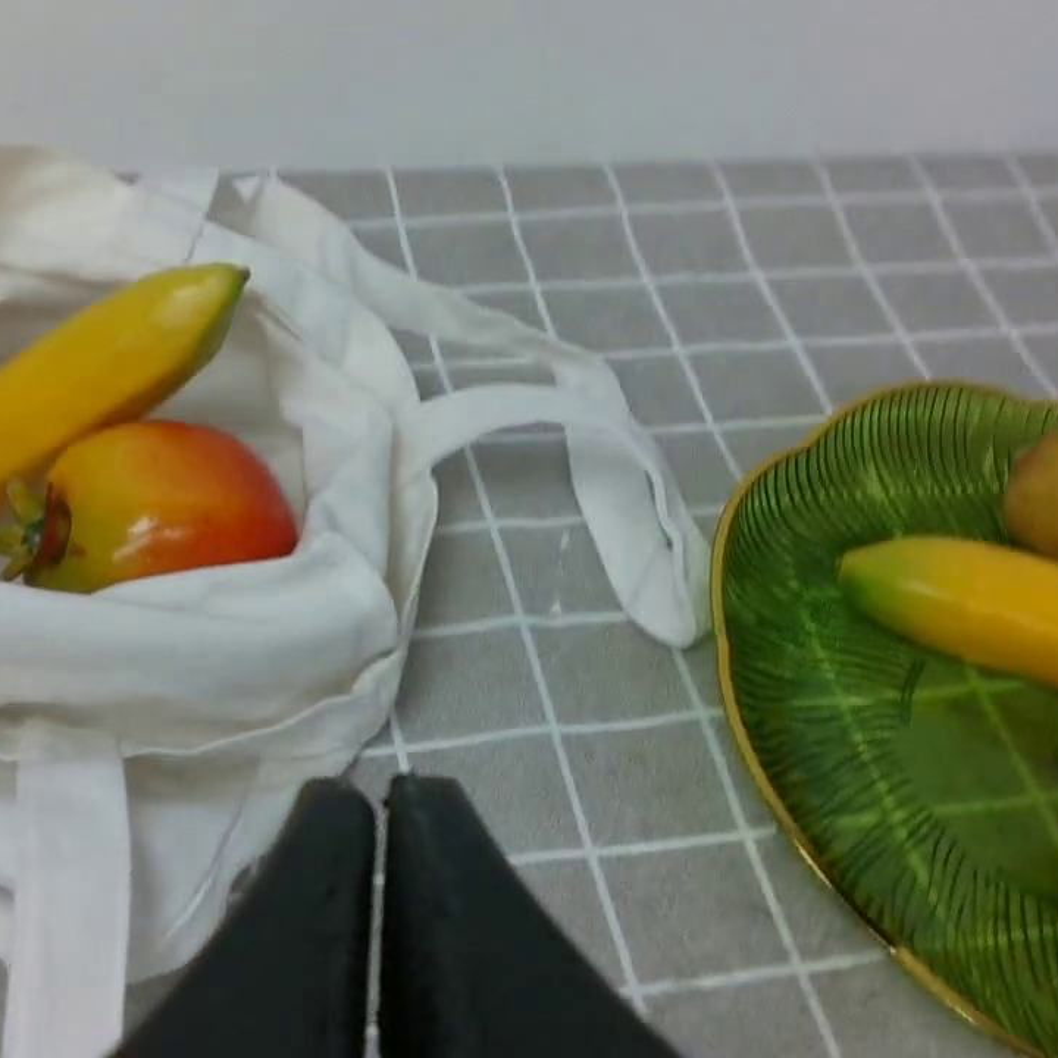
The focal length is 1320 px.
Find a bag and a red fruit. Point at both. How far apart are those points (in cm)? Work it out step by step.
Bag: pixel (6, 758), depth ≈ 31.7 cm
Red fruit: pixel (163, 501), depth ≈ 35.0 cm
Offset in the image plane ≈ 7.1 cm
Depth offset = 35.0 - 31.7 = 3.3 cm
Straight-line distance = √(offset in the image plane² + depth offset²) = √(7.1² + 3.3²) = 7.8 cm
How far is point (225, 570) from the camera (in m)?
0.337
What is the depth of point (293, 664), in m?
0.341
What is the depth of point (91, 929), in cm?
29.3
